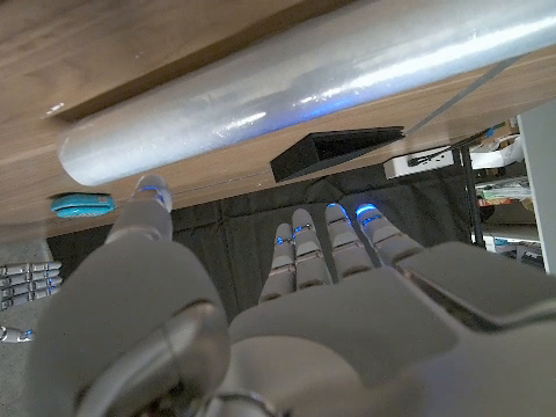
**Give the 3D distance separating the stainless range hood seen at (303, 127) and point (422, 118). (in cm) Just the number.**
not in the image

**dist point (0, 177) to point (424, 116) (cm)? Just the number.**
53.7

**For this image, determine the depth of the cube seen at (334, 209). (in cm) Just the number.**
not in view

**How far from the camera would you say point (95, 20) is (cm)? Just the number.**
10.9

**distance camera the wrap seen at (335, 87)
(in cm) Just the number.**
14.5

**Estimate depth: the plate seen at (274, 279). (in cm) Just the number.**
not in frame

